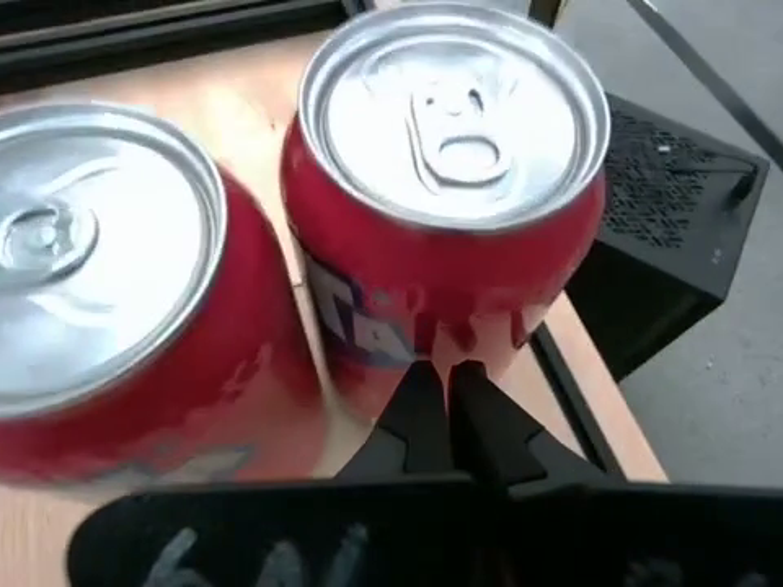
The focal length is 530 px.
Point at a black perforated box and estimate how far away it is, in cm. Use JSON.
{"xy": [650, 282], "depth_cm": 59.9}
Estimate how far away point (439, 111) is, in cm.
9.5
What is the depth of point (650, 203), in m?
0.621
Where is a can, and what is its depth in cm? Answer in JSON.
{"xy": [92, 357], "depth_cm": 7.3}
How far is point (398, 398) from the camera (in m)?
0.085
